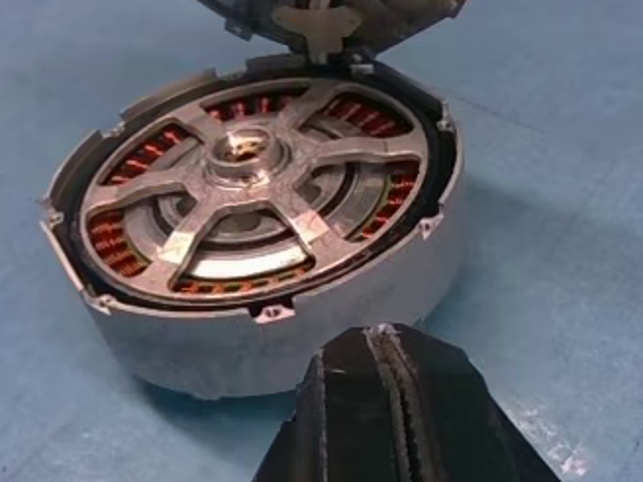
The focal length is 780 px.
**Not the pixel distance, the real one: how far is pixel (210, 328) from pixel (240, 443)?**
About 3.1 cm

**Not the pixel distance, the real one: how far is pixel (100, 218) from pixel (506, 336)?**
About 9.5 cm

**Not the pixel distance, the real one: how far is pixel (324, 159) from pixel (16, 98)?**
About 16.9 cm

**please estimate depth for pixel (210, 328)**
About 14.6 cm

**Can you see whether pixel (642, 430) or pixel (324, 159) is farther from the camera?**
Pixel (324, 159)

